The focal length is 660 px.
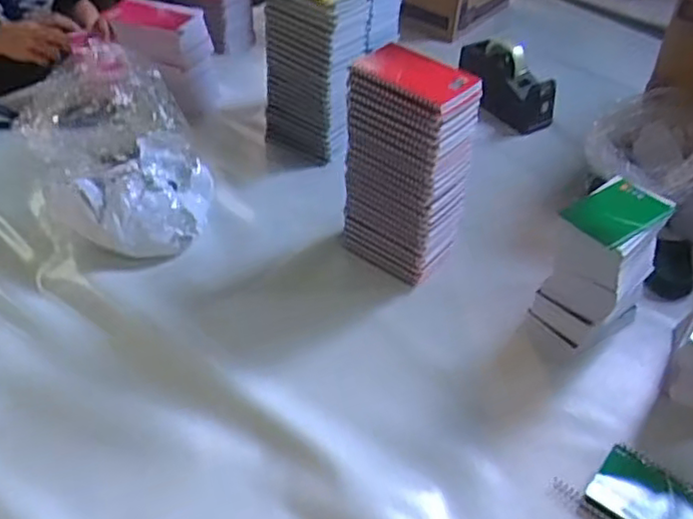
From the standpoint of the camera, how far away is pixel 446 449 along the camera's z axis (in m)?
0.71

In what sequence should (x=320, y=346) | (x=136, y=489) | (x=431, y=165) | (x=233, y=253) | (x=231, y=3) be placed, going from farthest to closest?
(x=231, y=3) → (x=233, y=253) → (x=320, y=346) → (x=431, y=165) → (x=136, y=489)

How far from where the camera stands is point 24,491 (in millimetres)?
667

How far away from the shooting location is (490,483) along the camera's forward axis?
0.68 metres

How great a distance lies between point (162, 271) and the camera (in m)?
0.89

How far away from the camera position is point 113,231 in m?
0.85

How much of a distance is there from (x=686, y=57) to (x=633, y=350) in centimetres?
47.5

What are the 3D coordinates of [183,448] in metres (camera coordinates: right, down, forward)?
(-0.171, 0.199, 0.707)

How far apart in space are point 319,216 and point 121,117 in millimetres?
303

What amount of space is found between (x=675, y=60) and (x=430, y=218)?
20.16 inches

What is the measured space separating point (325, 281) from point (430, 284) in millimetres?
140

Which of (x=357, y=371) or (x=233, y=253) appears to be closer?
(x=357, y=371)

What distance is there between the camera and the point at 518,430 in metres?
0.74

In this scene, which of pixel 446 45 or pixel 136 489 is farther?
pixel 446 45

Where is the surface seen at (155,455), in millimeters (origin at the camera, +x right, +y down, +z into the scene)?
(-198, 204, 702)

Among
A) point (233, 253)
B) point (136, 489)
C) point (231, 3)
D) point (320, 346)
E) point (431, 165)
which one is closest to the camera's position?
point (136, 489)

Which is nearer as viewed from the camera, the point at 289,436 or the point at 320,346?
the point at 289,436

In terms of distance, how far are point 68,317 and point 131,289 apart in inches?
3.16

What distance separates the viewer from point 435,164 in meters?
0.74

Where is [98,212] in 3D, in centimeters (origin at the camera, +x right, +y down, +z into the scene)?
(-31.0, -5.8, 85.0)

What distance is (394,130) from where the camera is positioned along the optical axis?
2.512 feet

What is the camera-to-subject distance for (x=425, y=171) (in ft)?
2.49

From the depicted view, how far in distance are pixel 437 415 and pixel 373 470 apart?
0.11 meters
